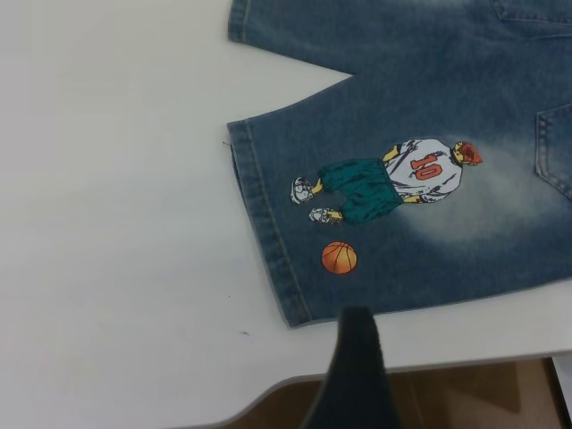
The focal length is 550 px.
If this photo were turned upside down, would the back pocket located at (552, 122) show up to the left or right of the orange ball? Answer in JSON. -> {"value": "left"}
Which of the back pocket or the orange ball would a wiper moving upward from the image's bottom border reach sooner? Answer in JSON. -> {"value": "the orange ball"}
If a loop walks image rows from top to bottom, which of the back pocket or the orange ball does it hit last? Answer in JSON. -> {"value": "the orange ball"}
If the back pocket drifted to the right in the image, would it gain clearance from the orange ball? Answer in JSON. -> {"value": "yes"}
